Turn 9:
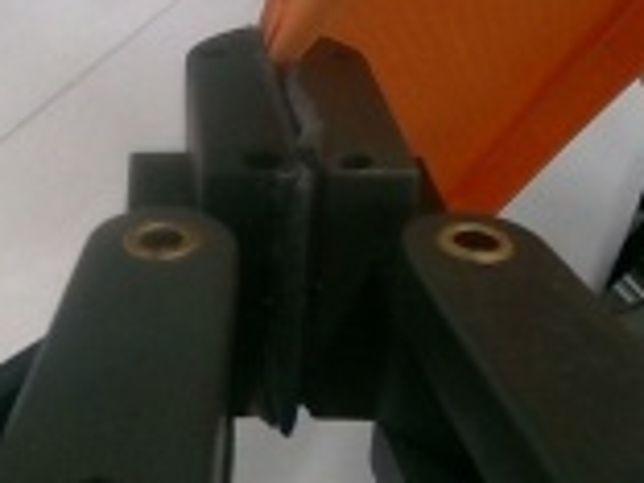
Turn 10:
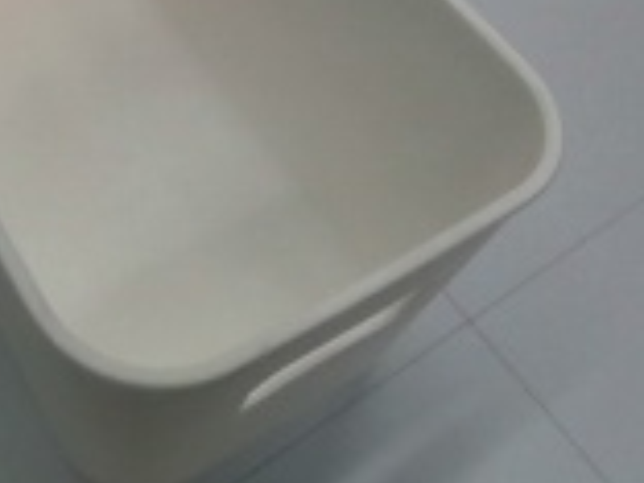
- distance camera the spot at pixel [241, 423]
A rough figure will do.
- 18 cm.
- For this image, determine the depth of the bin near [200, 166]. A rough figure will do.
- 25 cm.
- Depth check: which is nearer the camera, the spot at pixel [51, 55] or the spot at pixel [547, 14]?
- The spot at pixel [51, 55].
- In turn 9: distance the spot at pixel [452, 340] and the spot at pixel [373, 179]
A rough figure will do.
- 2 cm.
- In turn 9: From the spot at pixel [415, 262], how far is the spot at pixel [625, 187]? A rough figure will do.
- 37 cm.
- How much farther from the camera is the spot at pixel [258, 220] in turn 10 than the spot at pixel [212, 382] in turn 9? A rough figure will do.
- 18 cm.
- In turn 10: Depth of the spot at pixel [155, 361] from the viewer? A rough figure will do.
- 22 cm.
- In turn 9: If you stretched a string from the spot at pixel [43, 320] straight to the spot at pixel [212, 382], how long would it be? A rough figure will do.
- 19 cm.
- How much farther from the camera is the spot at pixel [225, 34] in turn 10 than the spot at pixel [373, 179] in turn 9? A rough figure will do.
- 16 cm.
